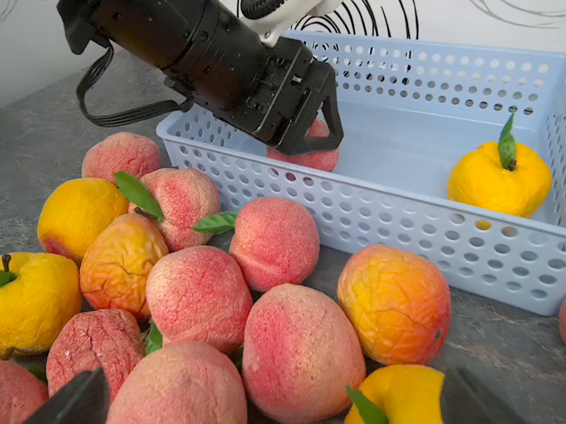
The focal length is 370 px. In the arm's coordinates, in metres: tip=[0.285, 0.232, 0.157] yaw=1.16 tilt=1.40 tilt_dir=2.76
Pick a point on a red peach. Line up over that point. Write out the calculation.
Red peach: pixel (302, 359)
Spot straight below the gripper: below the image
Gap right in the image ≈ 0.003 m
Gap up in the image ≈ 0.050 m
Image right, in the arm's axes = (cos(yaw), sin(yaw)) = (cos(1.16), sin(1.16)) = (0.399, 0.917)
Image up, in the arm's axes = (-sin(yaw), cos(yaw)) = (-0.917, 0.399)
Move = gap right × image right + gap up × image up = 0.003 × (0.399, 0.917) + 0.050 × (-0.917, 0.399) = (-0.045, 0.023) m
Target = tip + move = (0.285, 0.232) + (-0.045, 0.023) = (0.240, 0.255) m
Distance to move = √((-0.045)² + 0.023²) = 0.051 m
Lined up to begin with (within 0.02 m)? 0.051 ≥ 0.02, so no
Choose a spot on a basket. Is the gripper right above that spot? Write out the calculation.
Basket: pixel (427, 98)
Spot straight below the gripper: below the image
Gap right in the image ≈ 0.166 m
Gap up in the image ≈ 0.366 m
Image right, in the arm's axes = (cos(yaw), sin(yaw)) = (cos(1.16), sin(1.16)) = (0.399, 0.917)
Image up, in the arm's axes = (-sin(yaw), cos(yaw)) = (-0.917, 0.399)
Move = gap right × image right + gap up × image up = 0.166 × (0.399, 0.917) + 0.366 × (-0.917, 0.399) = (-0.269, 0.298) m
Target = tip + move = (0.285, 0.232) + (-0.269, 0.298) = (0.016, 0.530) m
Distance to move = √((-0.269)² + 0.298²) = 0.401 m
Lined up (within 0.02 m)? 0.401 ≥ 0.02, so no
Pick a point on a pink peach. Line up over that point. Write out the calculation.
Pink peach: pixel (198, 294)
Spot straight below the gripper: below the image
Gap right in the image ≈ -0.055 m
Gap up in the image ≈ 0.089 m
Image right, in the arm's axes = (cos(yaw), sin(yaw)) = (cos(1.16), sin(1.16)) = (0.399, 0.917)
Image up, in the arm's axes = (-sin(yaw), cos(yaw)) = (-0.917, 0.399)
Move = gap right × image right + gap up × image up = -0.055 × (0.399, 0.917) + 0.089 × (-0.917, 0.399) = (-0.104, -0.015) m
Target = tip + move = (0.285, 0.232) + (-0.104, -0.015) = (0.181, 0.217) m
Distance to move = √((-0.104)² + (-0.015)²) = 0.105 m
Lined up to begin with (within 0.02 m)? 0.105 ≥ 0.02, so no
